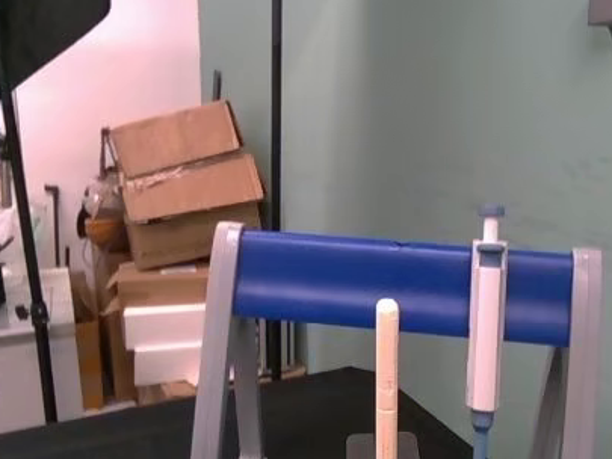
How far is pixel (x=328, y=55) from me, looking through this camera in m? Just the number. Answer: 1.47
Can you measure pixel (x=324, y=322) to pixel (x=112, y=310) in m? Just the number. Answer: 1.39
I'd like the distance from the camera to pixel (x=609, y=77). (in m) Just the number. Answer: 0.76
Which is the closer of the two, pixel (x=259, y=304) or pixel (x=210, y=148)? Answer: pixel (x=259, y=304)
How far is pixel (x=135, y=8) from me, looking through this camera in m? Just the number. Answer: 2.45
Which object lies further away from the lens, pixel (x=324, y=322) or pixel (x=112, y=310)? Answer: pixel (x=112, y=310)
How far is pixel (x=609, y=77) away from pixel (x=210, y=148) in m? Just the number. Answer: 1.21
